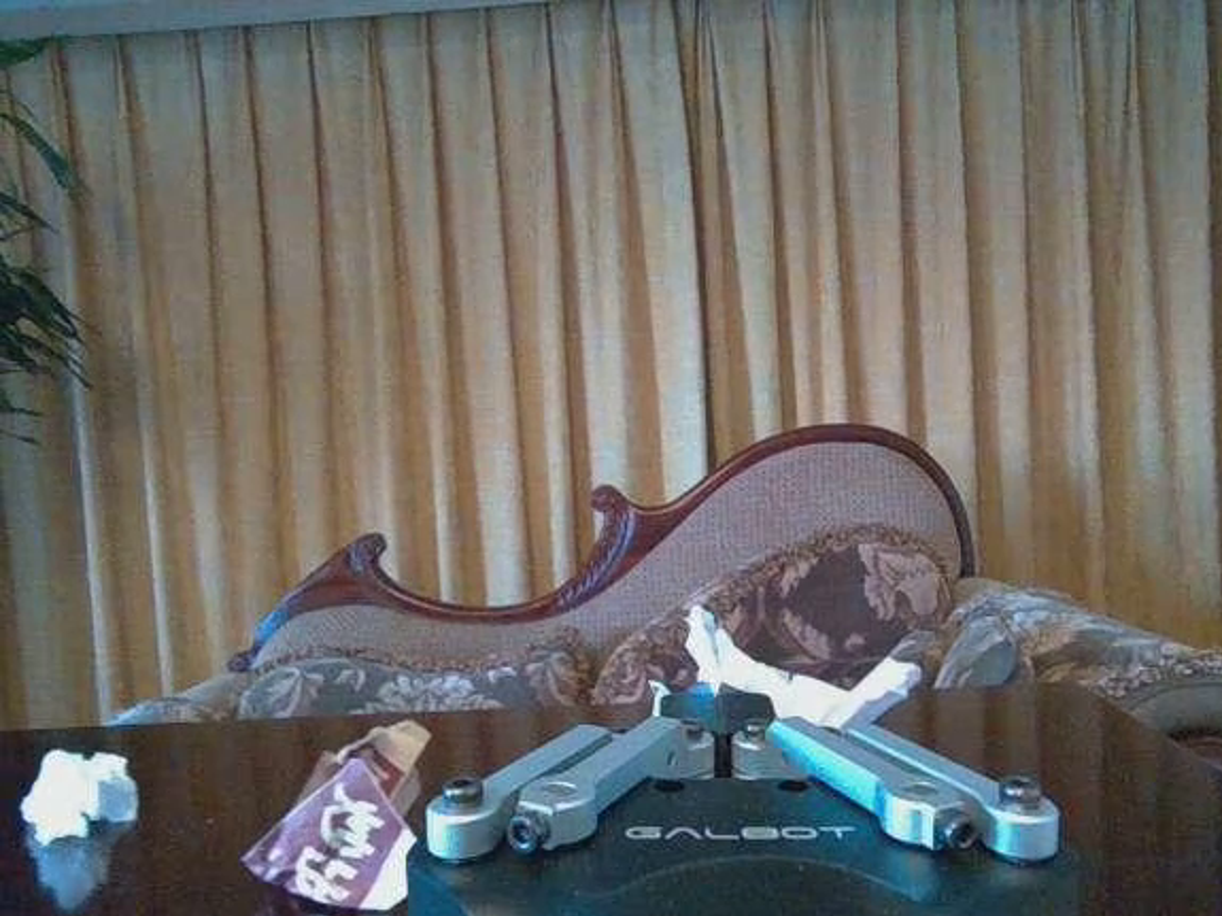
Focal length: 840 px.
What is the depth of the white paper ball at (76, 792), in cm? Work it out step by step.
True size ≈ 5.4 cm
Edge pixels: (67, 750), (87, 835)
Size in pixels = sqrt((87 - 67)^2 + (835 - 750)^2) = 87 px
Depth = focal length * true size / size in pixels = 840 * 5.4 / 87 = 52.1 cm
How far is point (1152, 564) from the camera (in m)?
2.437
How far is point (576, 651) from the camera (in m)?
1.728
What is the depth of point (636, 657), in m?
1.624
